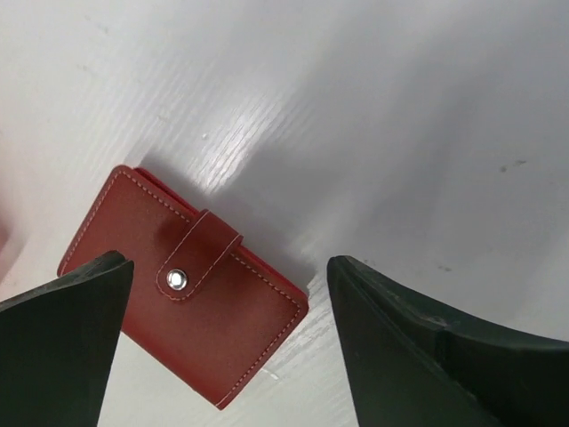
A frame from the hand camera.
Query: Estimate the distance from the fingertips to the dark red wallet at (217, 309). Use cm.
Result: About 3.4 cm
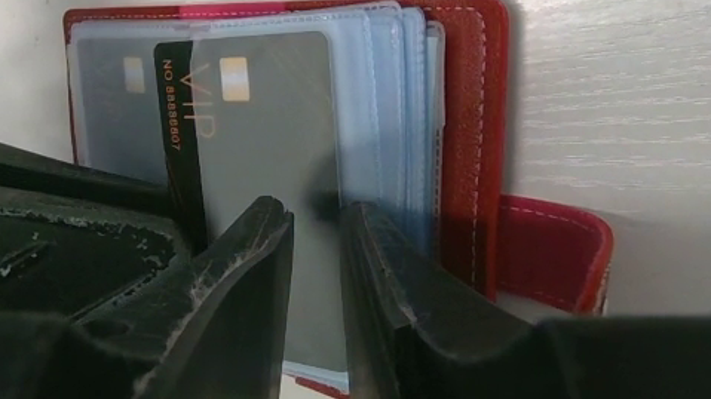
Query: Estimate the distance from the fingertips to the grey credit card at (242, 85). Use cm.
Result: About 3.8 cm
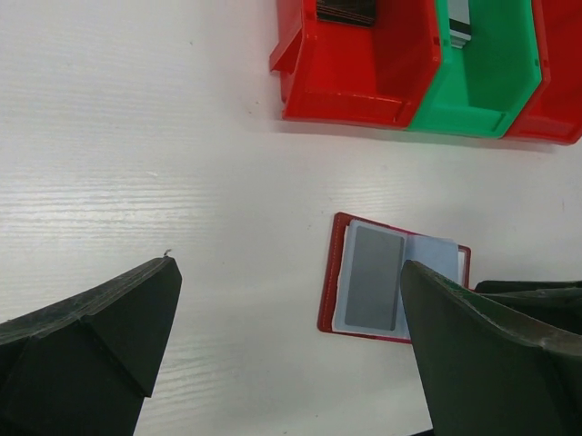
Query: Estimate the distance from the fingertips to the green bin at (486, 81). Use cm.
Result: About 36.3 cm
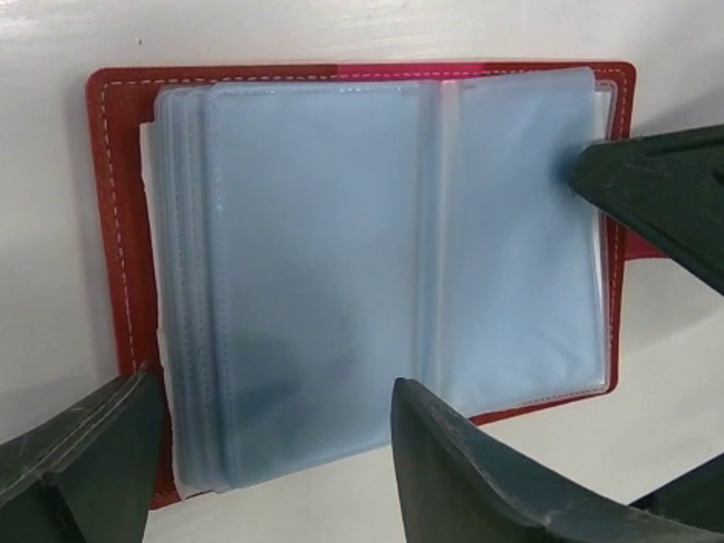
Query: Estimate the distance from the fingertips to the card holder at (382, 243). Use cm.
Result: About 4.6 cm
